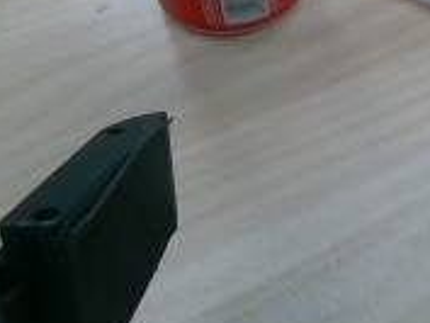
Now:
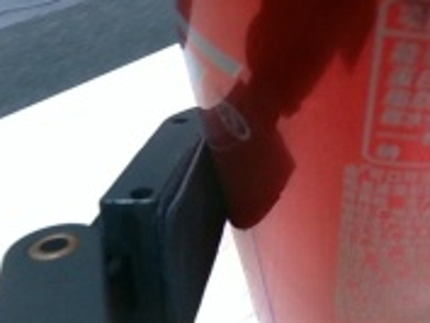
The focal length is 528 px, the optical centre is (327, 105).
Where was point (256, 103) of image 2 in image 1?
moved
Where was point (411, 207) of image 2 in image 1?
moved
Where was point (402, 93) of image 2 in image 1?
out of view
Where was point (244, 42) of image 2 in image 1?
moved
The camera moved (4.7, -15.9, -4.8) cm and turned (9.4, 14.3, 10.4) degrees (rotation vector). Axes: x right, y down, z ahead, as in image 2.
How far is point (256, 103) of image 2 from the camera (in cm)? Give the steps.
Same point in image 1: it moved, so can't triangulate
Estimated depth ≈ 6.0 cm
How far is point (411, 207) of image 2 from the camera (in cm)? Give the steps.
Same point in image 1: it moved, so can't triangulate
Estimated depth ≈ 6.6 cm
